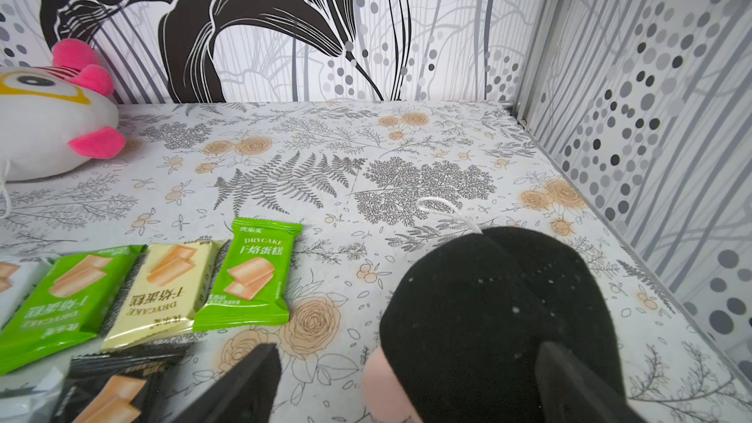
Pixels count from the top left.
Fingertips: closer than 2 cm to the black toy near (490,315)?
no
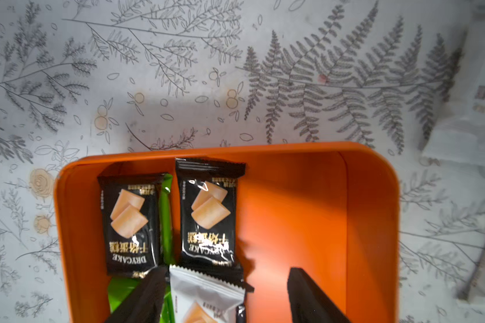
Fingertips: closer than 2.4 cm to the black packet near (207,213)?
no
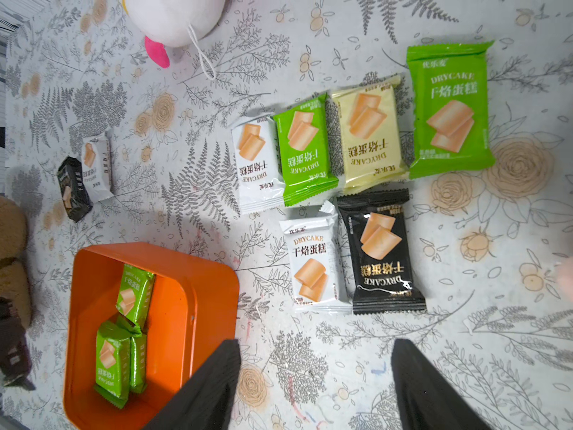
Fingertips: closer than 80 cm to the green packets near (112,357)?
yes
